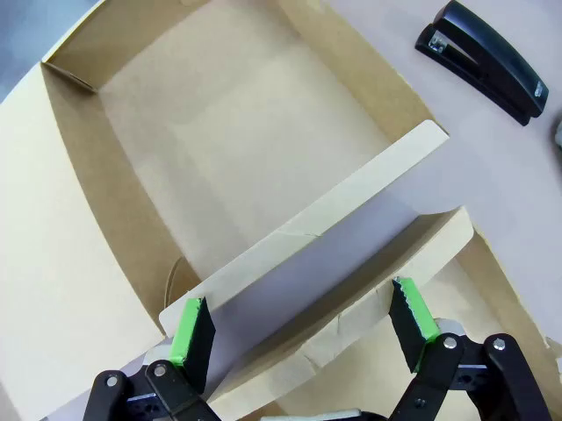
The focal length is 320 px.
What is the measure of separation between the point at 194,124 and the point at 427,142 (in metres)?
0.187

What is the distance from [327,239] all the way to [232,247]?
0.074 metres

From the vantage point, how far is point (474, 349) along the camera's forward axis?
0.287 feet

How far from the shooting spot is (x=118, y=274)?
16.4 cm

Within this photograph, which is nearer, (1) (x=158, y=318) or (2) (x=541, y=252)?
(1) (x=158, y=318)

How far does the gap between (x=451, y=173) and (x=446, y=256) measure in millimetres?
116

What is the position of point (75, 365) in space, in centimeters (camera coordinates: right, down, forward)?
(-13.1, 9.6, 15.7)

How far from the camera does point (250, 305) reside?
0.794 ft

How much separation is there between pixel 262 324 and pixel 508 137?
0.264m

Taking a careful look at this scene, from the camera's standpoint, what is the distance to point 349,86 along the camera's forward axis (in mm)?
232

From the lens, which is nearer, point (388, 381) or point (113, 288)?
point (113, 288)

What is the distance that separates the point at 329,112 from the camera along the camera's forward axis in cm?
24.2

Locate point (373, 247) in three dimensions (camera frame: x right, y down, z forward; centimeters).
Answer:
(7.0, 2.4, 23.2)

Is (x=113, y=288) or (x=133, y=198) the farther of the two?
(x=133, y=198)

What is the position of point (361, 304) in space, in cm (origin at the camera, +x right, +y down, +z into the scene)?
(3.7, 4.2, 14.1)

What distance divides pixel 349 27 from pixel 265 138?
0.110 m

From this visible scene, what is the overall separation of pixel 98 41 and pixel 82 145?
107mm

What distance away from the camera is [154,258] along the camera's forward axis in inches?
8.16

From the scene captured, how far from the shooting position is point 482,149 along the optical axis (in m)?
0.225

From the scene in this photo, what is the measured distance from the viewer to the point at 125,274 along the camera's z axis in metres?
0.165

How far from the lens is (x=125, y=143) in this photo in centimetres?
26.3
